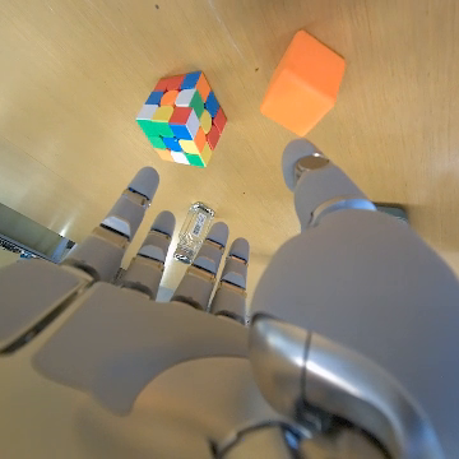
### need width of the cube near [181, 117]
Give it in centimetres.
7.7cm

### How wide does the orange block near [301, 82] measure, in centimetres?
4.6cm

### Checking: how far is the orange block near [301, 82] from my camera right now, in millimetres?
193mm

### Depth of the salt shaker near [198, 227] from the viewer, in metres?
0.499m

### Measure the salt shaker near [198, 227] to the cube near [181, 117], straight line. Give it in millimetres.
262mm

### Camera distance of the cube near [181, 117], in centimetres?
25.1cm

